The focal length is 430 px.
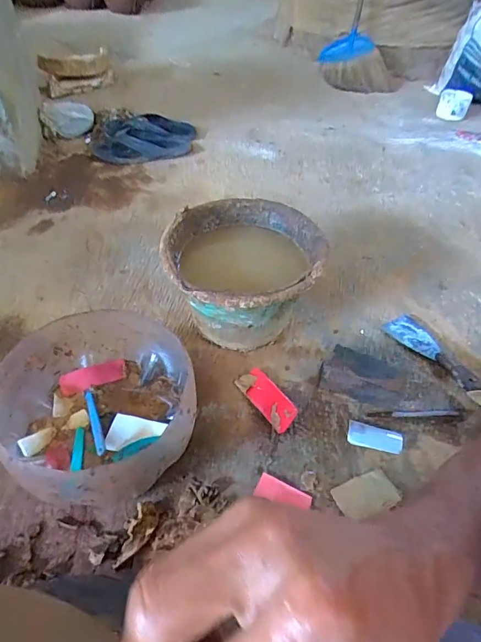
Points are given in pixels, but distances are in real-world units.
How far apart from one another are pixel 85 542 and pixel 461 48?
5.671 ft

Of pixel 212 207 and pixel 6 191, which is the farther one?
pixel 6 191

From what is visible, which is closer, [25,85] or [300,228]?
[300,228]

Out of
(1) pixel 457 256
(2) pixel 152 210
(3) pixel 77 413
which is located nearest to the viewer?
(3) pixel 77 413

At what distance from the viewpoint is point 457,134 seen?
1.345 m

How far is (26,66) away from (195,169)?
648 millimetres

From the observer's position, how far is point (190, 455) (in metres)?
0.588

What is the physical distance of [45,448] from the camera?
1.890 feet

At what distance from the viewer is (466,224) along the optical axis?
1.000 meters

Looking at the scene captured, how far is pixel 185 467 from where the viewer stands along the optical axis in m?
0.578

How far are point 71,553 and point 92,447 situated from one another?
0.398 feet

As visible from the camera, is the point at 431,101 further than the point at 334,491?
Yes

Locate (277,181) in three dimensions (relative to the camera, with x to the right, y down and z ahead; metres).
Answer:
(0.093, -0.353, 1.091)

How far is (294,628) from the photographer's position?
13.8 cm

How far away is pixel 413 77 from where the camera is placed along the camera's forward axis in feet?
5.019

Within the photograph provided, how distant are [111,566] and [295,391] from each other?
33.9 cm

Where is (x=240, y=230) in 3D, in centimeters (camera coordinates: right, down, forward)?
(0.0, -15.5, 73.8)

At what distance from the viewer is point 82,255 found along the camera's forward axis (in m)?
0.896

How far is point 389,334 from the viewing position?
0.755m

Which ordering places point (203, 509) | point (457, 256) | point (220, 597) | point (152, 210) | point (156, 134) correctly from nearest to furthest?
point (220, 597) < point (203, 509) < point (457, 256) < point (152, 210) < point (156, 134)

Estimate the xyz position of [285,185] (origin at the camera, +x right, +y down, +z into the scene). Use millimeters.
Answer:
(112, -335, 1064)

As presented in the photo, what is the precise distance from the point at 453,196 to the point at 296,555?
1.105m

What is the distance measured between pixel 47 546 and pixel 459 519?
0.464 m
